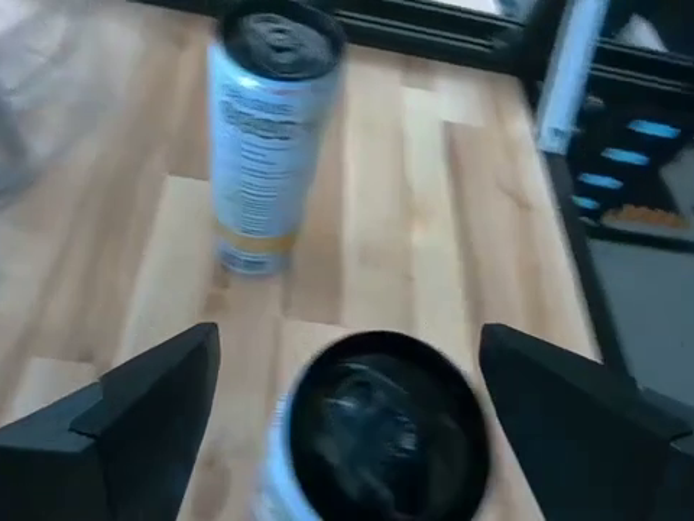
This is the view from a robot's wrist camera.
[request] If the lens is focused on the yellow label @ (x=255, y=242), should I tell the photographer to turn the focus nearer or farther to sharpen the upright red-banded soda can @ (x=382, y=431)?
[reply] nearer
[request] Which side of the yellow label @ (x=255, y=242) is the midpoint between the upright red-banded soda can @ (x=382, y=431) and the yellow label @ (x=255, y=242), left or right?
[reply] right
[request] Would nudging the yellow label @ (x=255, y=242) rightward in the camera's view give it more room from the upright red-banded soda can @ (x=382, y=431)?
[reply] no
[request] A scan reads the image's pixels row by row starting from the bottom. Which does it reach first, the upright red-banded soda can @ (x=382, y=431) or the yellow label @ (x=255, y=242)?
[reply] the upright red-banded soda can
